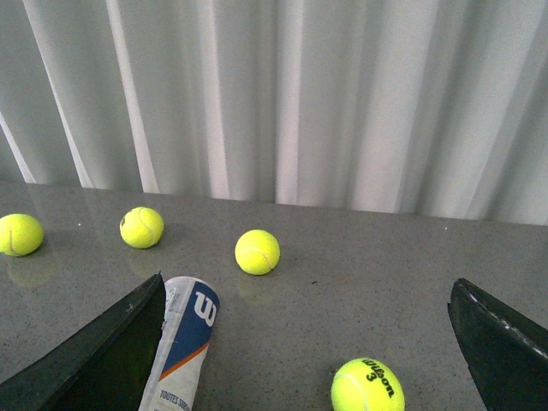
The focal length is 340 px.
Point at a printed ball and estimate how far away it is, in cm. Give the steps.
Position in the image: (369, 385)
Opposite edges: (332, 384), (400, 384)
Apparent size = 400 - 332 = 68 px
Real size ≈ 6.3 cm
Distance = focal length × real size / apparent size = 340 × 6.3 / 68 = 31.5 cm
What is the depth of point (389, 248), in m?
0.586
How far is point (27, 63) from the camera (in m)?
0.641
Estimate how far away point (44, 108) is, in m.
0.688
